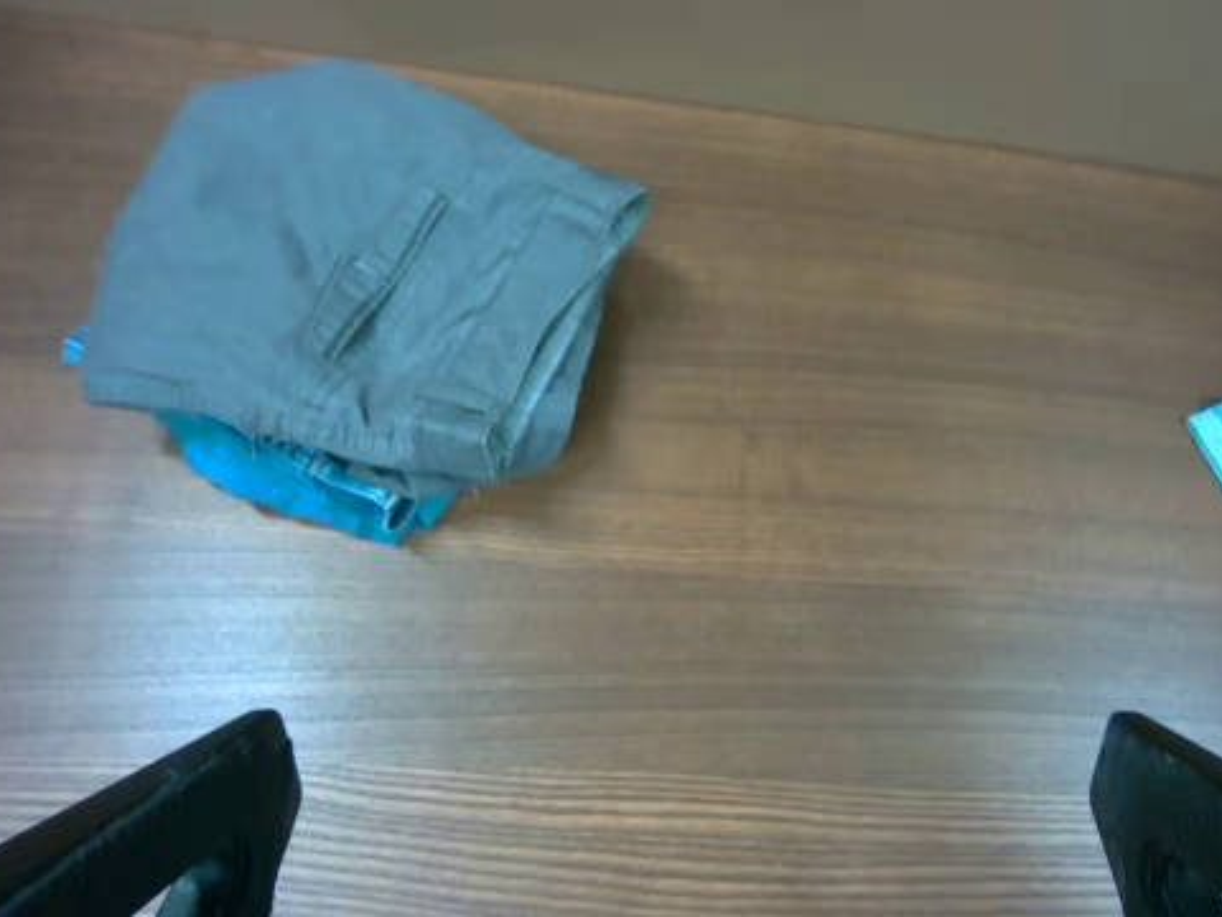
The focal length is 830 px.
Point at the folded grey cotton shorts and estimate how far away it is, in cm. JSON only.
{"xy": [357, 304], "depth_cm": 46.0}
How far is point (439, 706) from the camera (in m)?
0.461
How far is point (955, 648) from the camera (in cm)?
52.7
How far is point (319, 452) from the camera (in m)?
0.452
